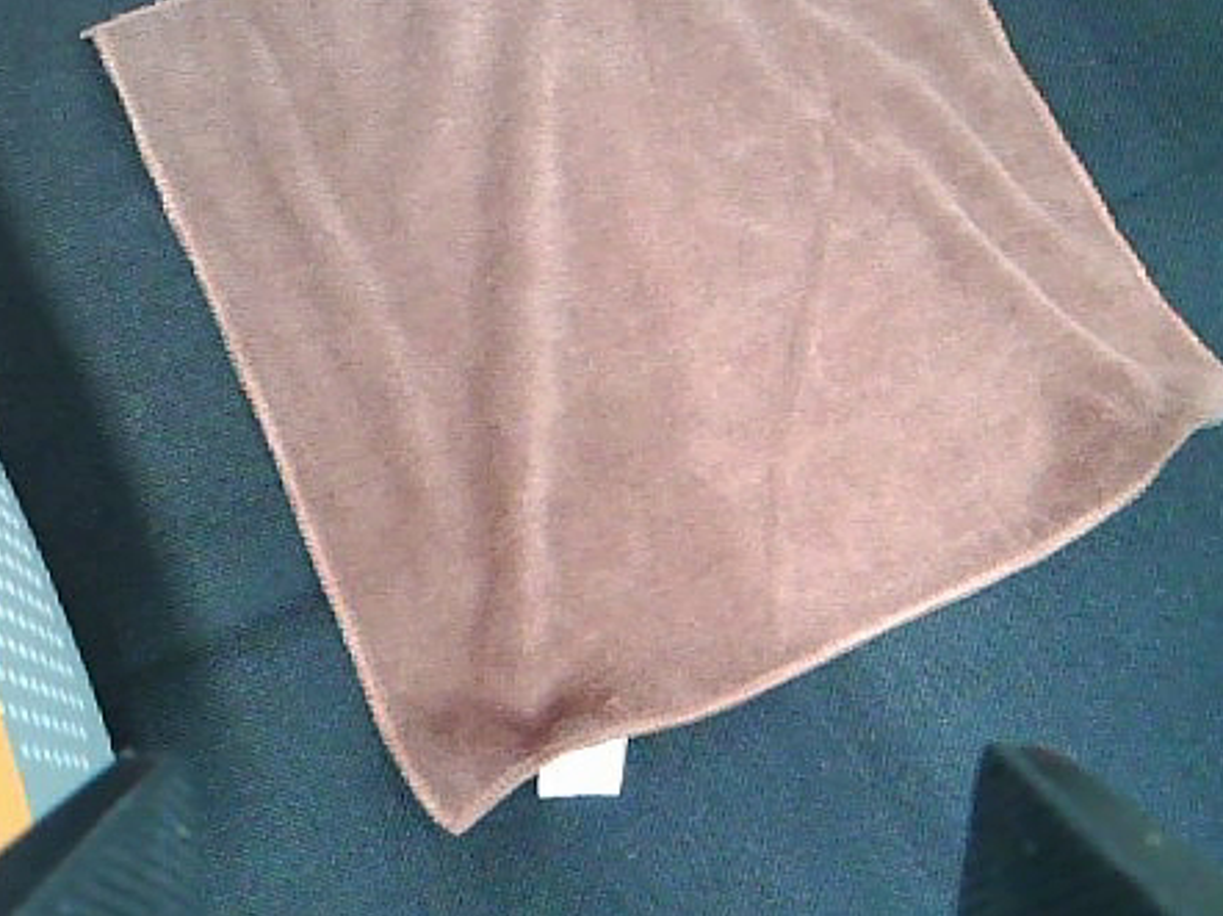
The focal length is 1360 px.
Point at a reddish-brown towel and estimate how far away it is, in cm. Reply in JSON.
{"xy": [690, 316], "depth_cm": 51.0}
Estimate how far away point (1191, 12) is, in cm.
55.7
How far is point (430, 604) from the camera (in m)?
0.477
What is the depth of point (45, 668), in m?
0.389
